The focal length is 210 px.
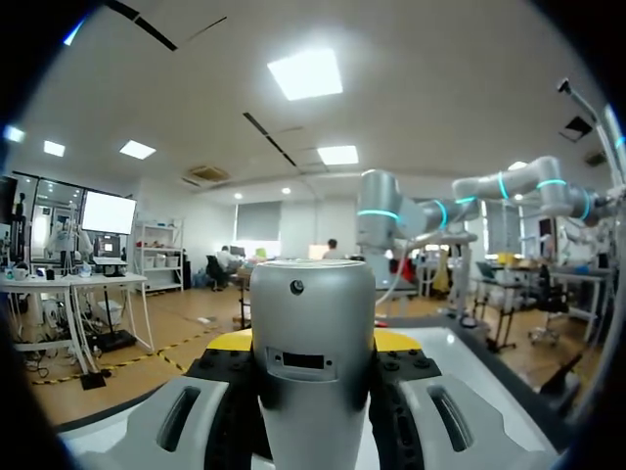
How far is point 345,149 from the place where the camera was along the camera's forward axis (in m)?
3.017

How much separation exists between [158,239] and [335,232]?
14.084 ft

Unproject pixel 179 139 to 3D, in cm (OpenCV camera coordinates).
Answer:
(-208.2, -154.3, 232.1)

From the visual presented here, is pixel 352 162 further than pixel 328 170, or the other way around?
pixel 328 170

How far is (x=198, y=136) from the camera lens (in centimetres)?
237.2

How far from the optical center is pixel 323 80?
59.98 inches

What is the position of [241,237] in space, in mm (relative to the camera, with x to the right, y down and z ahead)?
(-2056, -124, 5288)

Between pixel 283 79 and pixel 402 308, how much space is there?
2.286 meters

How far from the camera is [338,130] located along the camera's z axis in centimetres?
251.8

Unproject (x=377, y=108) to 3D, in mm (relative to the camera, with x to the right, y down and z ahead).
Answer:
(684, -1551, 1969)

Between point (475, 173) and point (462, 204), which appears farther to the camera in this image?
point (475, 173)

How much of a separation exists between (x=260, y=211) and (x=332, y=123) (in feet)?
11.323

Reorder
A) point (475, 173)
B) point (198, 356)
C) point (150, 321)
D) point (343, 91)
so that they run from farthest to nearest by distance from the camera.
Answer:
point (475, 173), point (150, 321), point (343, 91), point (198, 356)

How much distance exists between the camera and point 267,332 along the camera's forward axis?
2.79 inches

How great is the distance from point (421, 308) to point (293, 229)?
3446 millimetres

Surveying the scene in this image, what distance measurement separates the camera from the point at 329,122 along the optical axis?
7.694 ft

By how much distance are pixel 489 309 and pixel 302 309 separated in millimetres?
3907

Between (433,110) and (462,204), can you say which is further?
(433,110)

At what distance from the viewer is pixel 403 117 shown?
6.764 feet

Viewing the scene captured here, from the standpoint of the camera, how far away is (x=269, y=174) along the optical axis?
13.450 ft

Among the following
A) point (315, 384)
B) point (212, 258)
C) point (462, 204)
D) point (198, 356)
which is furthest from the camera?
point (212, 258)

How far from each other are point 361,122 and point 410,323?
2.477m

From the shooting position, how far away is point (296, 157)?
131.55 inches
